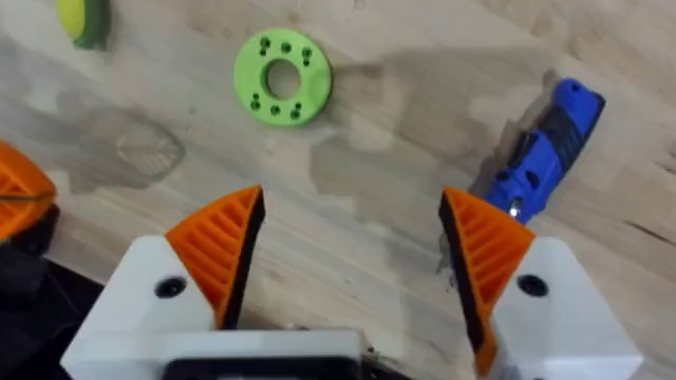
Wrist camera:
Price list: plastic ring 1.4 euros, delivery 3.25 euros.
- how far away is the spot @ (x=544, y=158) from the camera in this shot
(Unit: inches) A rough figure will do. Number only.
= 13
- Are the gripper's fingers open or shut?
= Open
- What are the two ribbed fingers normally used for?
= Gripping objects
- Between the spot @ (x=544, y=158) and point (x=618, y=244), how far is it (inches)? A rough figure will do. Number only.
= 6
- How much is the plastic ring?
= 1.4 euros
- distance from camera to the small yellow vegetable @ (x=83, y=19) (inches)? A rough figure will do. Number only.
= 13
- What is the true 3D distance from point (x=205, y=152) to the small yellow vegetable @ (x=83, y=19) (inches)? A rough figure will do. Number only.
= 6
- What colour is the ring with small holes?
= The ring is light green.
